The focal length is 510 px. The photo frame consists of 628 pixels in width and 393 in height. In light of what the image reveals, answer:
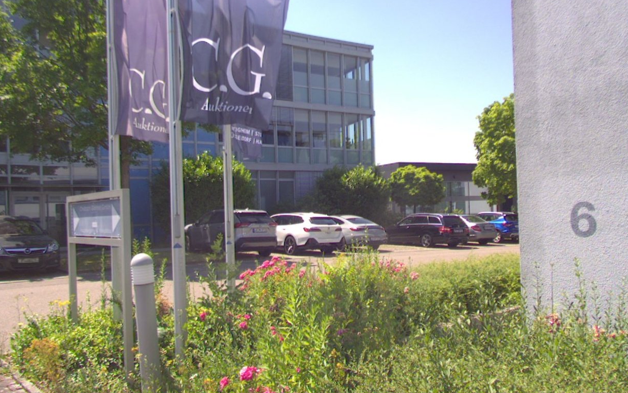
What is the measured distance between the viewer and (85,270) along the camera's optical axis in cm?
1348

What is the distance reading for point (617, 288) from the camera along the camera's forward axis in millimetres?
5454

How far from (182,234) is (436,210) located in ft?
94.5

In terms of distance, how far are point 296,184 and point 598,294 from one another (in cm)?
2495

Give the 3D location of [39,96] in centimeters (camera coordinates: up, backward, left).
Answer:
(264, -1425, 745)

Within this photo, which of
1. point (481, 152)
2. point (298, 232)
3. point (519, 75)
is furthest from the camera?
point (481, 152)

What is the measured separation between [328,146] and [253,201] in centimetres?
819

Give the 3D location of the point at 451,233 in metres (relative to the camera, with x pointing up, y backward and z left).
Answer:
(-1.52, -21.81, -5.88)

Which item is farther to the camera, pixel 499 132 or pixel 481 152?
pixel 481 152

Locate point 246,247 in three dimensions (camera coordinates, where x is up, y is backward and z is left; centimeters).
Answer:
(-160, -1662, 216)

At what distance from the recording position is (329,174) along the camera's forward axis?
27.9 metres

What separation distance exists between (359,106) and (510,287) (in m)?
24.5

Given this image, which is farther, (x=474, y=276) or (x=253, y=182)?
(x=253, y=182)

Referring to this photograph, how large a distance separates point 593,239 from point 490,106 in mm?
30536

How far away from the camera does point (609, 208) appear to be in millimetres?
5579

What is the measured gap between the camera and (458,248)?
22.7 meters

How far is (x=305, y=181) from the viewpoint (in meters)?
30.5

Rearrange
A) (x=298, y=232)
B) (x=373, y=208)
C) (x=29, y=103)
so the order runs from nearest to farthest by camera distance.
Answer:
(x=29, y=103) < (x=298, y=232) < (x=373, y=208)

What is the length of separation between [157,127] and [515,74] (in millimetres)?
4410

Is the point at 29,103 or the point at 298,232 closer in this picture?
the point at 29,103

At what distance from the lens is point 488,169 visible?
115 ft

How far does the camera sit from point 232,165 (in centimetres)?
685

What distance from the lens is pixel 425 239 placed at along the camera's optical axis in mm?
22626
